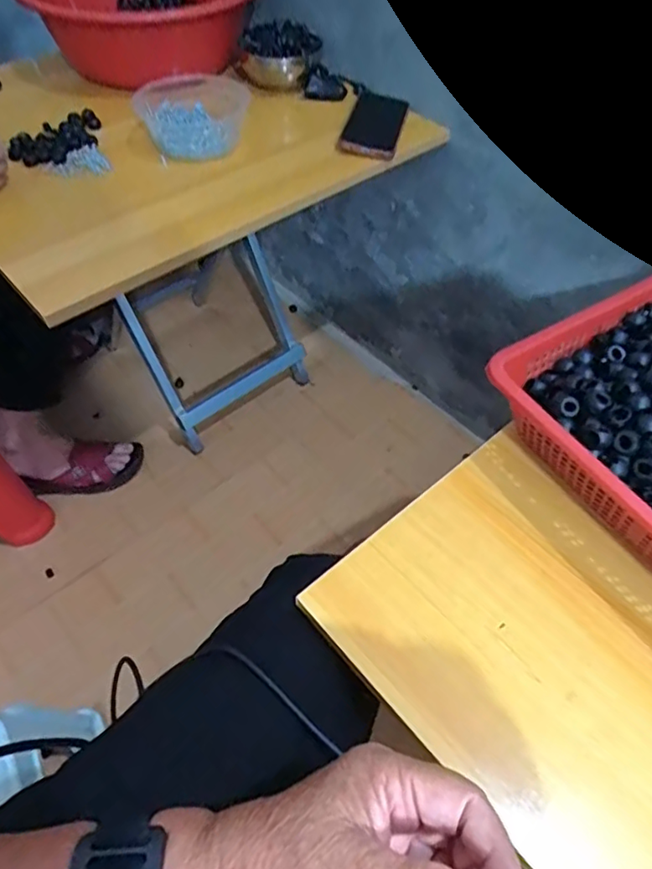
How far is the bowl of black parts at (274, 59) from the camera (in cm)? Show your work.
Endpoints: (239, 46), (322, 46)
True size ≈ 13.0 cm
Size in pixels = 322 − 239 = 83 px
Focal length ≈ 570 px
Distance from the camera = focal length × true size ÷ size in pixels = 570 × 13.0 ÷ 83 = 89.3 cm
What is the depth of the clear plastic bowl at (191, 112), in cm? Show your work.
Endpoints: (131, 99), (250, 99)
True size ≈ 16.4 cm
Size in pixels = 250 − 131 = 119 px
Distance from the camera = focal length × true size ÷ size in pixels = 570 × 16.4 ÷ 119 = 78.6 cm
